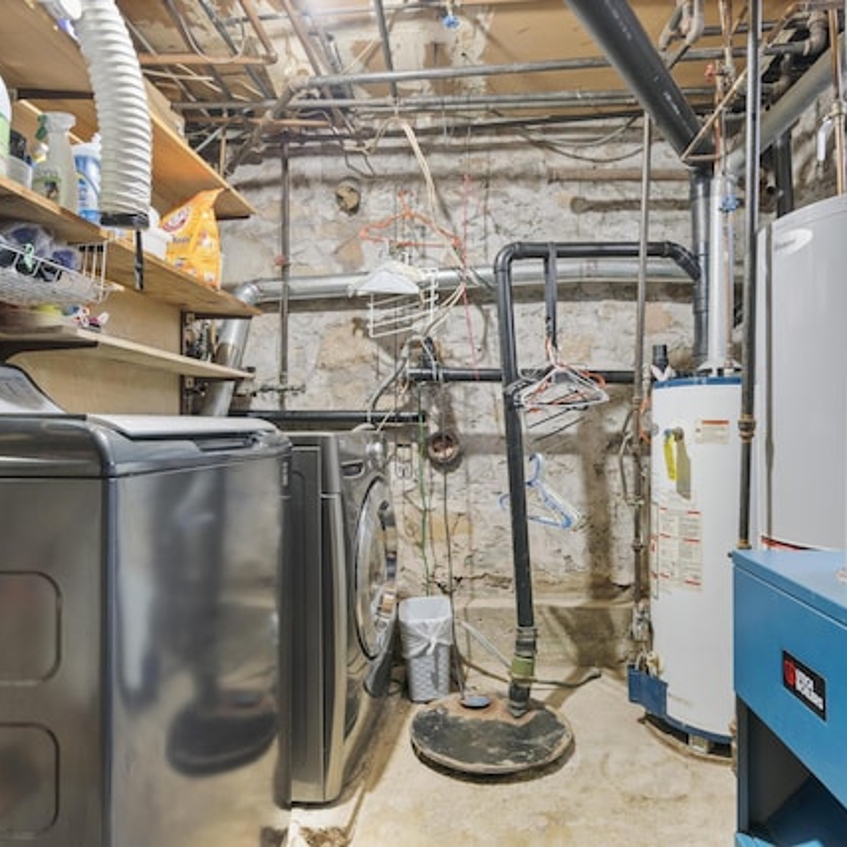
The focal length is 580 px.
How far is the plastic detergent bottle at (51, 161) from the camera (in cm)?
137.6
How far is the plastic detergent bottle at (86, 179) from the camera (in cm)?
141.8
